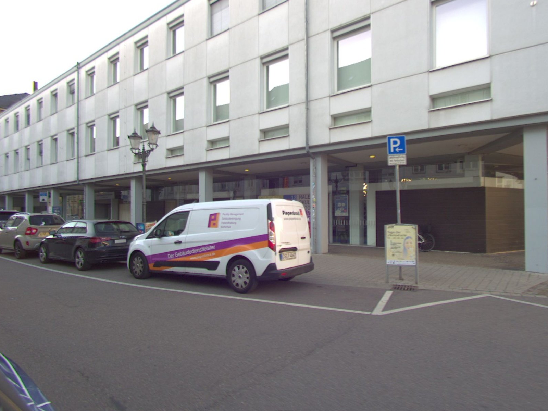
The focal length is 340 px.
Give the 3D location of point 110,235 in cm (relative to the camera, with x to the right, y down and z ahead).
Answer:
(-454, 80, 967)

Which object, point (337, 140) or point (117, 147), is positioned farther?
point (117, 147)

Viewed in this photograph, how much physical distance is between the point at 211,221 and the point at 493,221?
961cm

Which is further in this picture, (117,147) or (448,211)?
(117,147)

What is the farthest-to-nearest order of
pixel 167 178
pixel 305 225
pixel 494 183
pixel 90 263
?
pixel 167 178 → pixel 494 183 → pixel 90 263 → pixel 305 225

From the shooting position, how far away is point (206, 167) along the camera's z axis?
51.2ft

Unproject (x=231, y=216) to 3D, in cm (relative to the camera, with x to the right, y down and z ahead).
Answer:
(-85, 21, 683)

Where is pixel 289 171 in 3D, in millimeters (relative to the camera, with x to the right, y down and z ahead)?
(764, -1608, 16372)

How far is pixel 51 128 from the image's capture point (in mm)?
27521

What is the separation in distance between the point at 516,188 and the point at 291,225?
9.70 metres

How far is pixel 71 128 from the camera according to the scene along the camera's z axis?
2501 cm

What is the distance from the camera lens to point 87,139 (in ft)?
77.7

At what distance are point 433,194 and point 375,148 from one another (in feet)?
9.55

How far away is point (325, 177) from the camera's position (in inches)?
477

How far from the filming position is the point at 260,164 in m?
14.6

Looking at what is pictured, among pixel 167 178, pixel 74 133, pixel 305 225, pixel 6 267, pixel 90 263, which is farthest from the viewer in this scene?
pixel 74 133

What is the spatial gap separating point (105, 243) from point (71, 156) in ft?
64.7

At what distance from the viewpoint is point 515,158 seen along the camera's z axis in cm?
1267

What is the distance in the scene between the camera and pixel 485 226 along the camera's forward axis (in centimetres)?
1098

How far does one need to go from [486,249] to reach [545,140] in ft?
13.9

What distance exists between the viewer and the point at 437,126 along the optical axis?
9.15m

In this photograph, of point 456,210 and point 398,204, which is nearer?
point 456,210

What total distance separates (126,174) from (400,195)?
1520 centimetres
